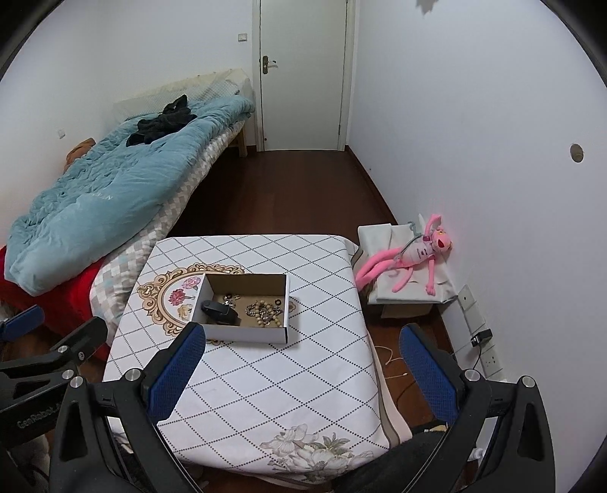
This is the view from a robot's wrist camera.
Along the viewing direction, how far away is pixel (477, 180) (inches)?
About 23.3 in.

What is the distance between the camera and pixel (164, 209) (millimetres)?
About 744 mm.

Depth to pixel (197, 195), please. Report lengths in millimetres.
About 1642 mm.

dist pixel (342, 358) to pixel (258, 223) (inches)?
About 44.4 in.

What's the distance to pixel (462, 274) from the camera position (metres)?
About 0.721 m.

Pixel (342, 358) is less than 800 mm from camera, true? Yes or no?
Yes.

